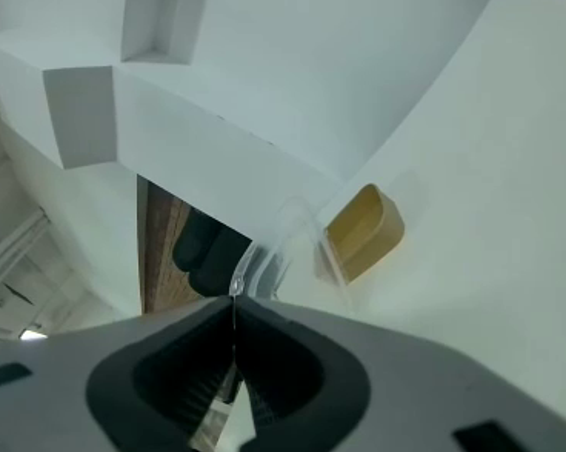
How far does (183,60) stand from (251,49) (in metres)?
0.235

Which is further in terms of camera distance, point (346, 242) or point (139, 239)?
point (139, 239)

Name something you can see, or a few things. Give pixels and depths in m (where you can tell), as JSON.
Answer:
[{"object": "bag", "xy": [286, 249]}, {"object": "tray", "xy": [365, 229], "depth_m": 0.401}]

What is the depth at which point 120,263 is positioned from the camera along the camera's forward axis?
1779 mm

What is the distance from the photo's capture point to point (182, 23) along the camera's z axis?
477 millimetres

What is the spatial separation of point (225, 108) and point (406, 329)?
1.875 feet

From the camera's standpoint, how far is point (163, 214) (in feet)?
4.072

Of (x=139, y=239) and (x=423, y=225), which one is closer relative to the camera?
(x=423, y=225)

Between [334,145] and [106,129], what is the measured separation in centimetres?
74.8

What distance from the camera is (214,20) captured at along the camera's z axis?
46.8 cm

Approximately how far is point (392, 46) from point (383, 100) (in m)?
0.142

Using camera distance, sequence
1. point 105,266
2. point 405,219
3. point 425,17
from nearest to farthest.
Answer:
1. point 405,219
2. point 425,17
3. point 105,266

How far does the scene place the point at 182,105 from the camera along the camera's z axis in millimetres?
499

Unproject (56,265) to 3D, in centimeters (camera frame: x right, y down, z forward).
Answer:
(-353.2, 80.6, 266.6)

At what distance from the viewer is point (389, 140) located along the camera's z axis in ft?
1.510

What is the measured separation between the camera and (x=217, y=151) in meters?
0.587

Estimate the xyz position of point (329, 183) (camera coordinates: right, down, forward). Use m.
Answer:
(0.120, -0.104, 0.586)

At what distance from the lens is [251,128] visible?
1.737ft
